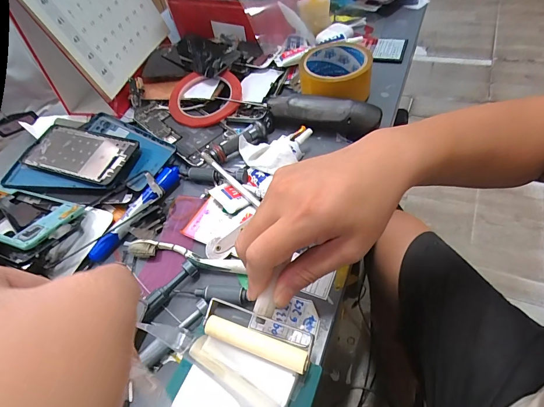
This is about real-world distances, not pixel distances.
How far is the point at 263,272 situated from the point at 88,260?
0.230 metres

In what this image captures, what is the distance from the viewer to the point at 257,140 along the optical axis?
437 millimetres

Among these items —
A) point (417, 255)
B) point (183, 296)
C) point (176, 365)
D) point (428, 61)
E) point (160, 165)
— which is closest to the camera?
point (176, 365)

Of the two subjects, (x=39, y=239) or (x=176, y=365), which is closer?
(x=176, y=365)

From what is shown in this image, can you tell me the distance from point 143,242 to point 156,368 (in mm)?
126

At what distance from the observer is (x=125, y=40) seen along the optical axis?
0.523 meters

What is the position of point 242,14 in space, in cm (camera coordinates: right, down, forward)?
(-4.6, -29.2, 50.8)

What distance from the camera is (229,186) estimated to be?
378 mm

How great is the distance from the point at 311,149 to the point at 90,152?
0.950 feet

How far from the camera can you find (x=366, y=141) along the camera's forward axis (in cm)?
26.7

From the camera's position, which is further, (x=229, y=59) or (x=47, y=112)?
(x=47, y=112)

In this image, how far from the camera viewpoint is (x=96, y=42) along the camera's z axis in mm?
476

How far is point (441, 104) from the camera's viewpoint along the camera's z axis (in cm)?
147.6

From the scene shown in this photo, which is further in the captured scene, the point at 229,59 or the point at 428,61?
the point at 428,61

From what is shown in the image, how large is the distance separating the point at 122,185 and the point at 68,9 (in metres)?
0.260

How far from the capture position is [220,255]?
33.0 cm

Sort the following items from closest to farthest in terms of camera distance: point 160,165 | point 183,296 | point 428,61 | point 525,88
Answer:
point 183,296 < point 160,165 < point 525,88 < point 428,61

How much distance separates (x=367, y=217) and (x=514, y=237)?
110.1 centimetres

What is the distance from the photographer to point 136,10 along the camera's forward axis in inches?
21.31

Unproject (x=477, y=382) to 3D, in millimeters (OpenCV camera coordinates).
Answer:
(263, 230, 421)

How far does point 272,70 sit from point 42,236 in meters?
0.376

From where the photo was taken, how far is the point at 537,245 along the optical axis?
1.037m

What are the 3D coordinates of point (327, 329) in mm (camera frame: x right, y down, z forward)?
(47, 108, 282)
